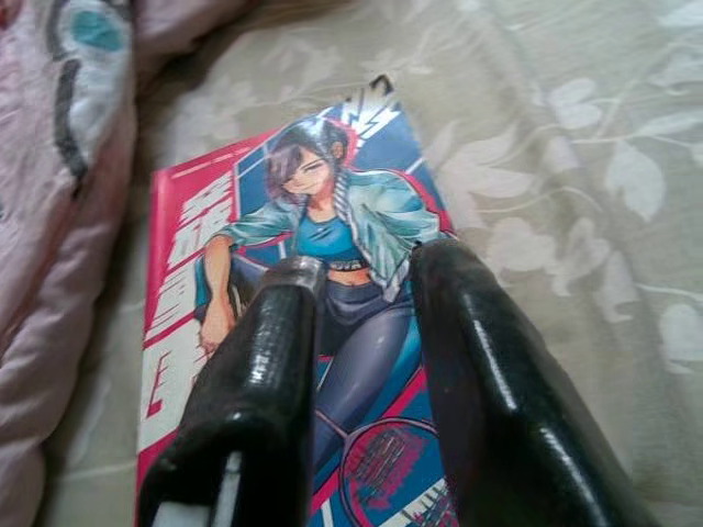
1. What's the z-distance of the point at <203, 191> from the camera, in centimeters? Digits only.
23.1
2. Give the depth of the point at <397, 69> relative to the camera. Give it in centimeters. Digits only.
24.7
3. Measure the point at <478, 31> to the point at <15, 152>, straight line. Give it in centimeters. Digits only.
25.8
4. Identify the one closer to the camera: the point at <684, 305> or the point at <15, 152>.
point at <684, 305>
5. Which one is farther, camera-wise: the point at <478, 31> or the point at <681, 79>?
point at <478, 31>
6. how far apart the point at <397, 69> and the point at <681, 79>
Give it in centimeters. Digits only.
13.5
